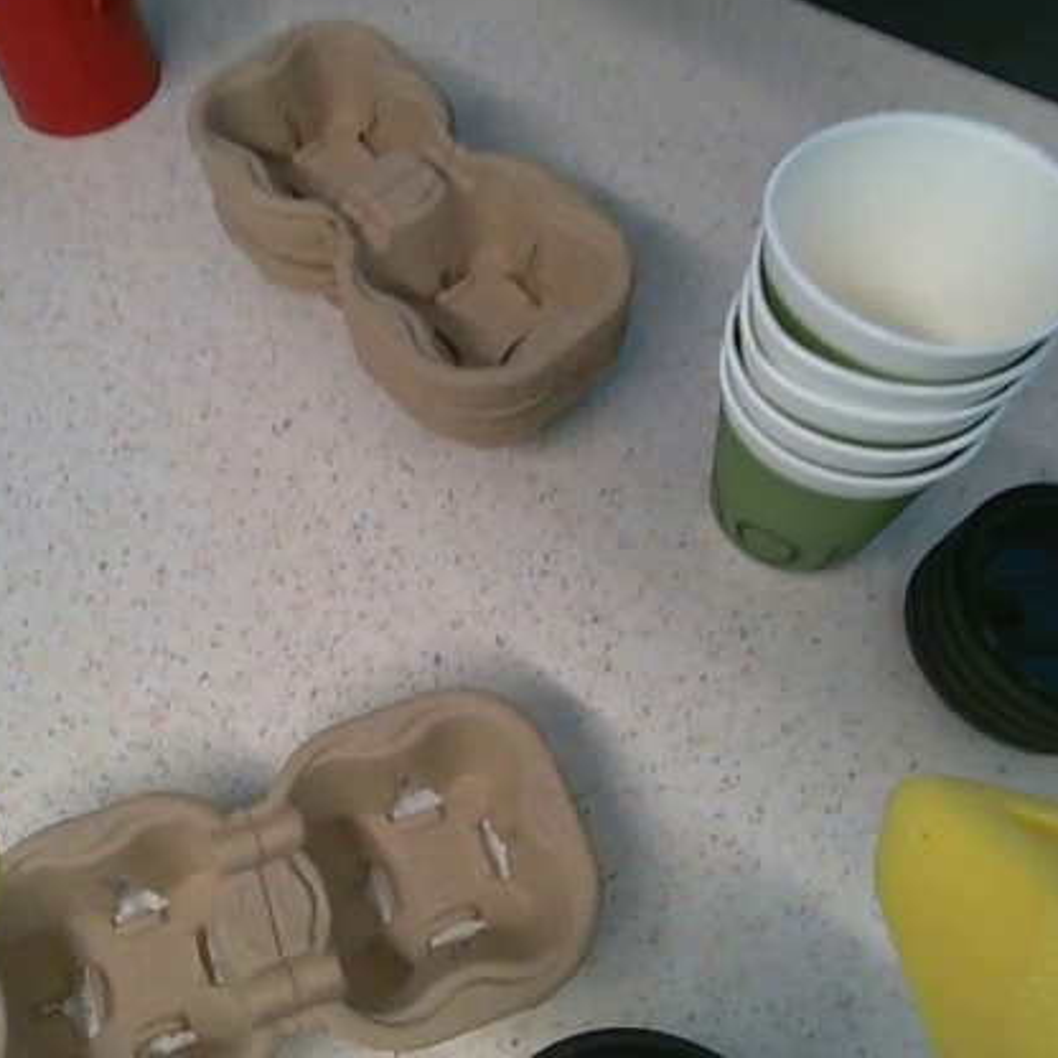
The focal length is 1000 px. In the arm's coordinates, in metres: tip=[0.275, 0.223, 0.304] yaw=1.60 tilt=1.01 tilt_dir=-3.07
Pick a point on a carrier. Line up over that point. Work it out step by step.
Carrier: pixel (291, 893)
Going straight down, the gripper lands at: (489, 996)
Offset right in the image ≈ -0.064 m
Offset up in the image ≈ 0.031 m
Image right, in the arm's axes = (cos(yaw), sin(yaw)) = (cos(1.60), sin(1.60)) = (-0.029, 1.000)
Image up, in the arm's axes = (-sin(yaw), cos(yaw)) = (-1.000, -0.029)
Move = offset right * image right + offset up * image up = -0.064 * (-0.029, 1.000) + 0.031 * (-1.000, -0.029) = (-0.029, -0.065) m
Target = tip + move = (0.275, 0.223) + (-0.029, -0.065) = (0.246, 0.158) m
Length of the move = sqrt((-0.029)^2 + (-0.065)^2) = 0.071 m
Lined up already (within 0.02 m)? 0.071 >= 0.02, so no
